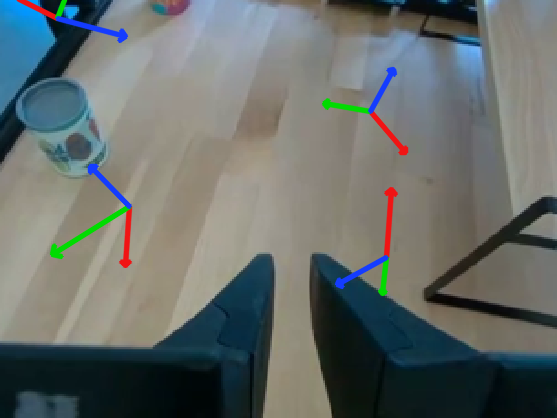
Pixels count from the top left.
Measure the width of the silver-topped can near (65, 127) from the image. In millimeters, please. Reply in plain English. It's about 63 millimetres across.
